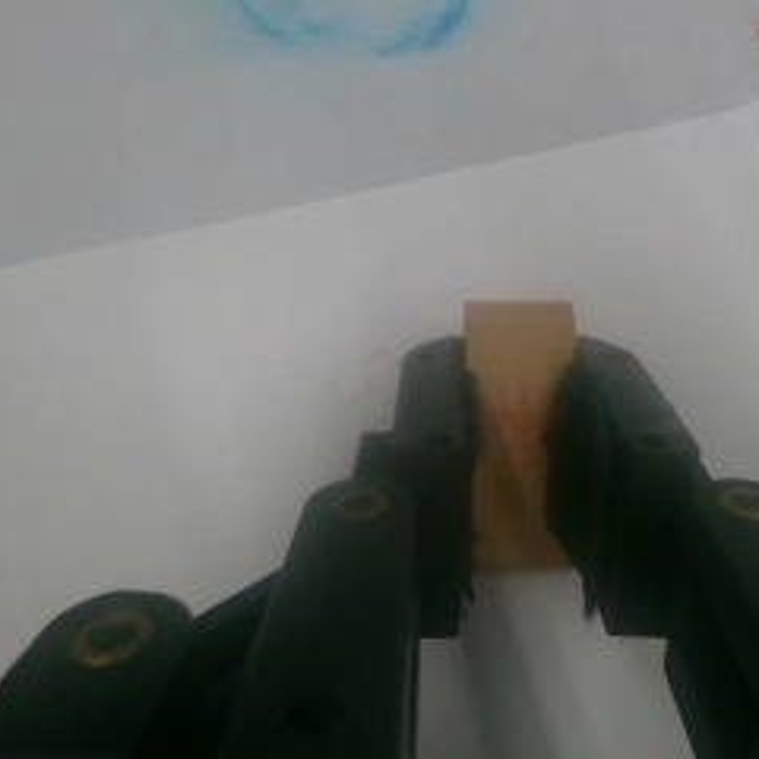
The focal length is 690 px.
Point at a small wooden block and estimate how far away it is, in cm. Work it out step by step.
Location: (517, 333)
Edge pixels: (520, 305), (520, 567)
Size in pixels = 567 - 305 = 262 px
Physical size ≈ 3.5 cm
Depth = focal length · physical size / size in pixels = 690 · 3.5 / 262 = 9.2 cm
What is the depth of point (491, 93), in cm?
13.3
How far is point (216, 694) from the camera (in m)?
0.061
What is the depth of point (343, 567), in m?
0.062
